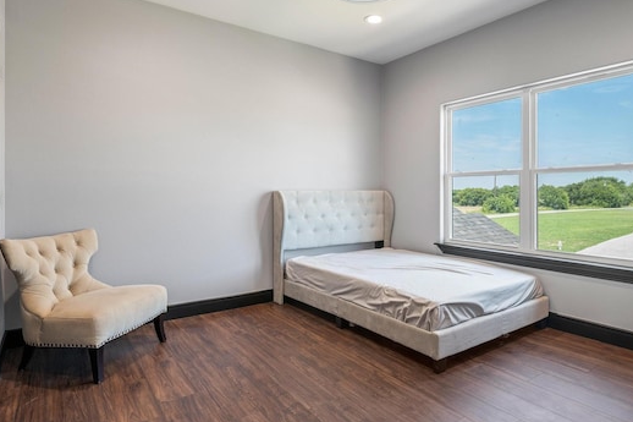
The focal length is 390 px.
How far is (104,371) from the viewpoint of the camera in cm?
259

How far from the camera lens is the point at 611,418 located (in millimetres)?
1971

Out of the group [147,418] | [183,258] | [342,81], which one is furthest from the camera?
[342,81]

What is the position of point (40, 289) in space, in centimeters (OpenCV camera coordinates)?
(-178, 50, 265)

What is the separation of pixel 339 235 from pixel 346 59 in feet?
7.02

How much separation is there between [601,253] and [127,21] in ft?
14.4

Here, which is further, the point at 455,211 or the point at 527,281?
the point at 455,211

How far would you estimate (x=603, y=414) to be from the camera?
201 centimetres

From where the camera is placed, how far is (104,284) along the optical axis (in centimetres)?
308

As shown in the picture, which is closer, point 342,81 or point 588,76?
point 588,76

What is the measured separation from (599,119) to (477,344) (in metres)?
2.07

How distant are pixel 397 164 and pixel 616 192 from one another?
231cm

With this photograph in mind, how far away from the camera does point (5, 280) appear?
2.97 meters

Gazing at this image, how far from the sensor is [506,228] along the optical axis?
3.70m

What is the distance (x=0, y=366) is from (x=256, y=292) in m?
2.01

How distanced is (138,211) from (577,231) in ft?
12.3

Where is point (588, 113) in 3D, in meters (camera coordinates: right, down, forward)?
(2.26, -0.81, 3.08)

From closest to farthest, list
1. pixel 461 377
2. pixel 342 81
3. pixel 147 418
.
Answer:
pixel 147 418 < pixel 461 377 < pixel 342 81

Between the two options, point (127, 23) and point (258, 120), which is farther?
point (258, 120)

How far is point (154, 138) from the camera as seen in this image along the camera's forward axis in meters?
3.50

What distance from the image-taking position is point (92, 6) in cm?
321

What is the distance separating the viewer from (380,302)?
292 centimetres

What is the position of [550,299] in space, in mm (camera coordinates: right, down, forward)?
(2010, 753, 3258)
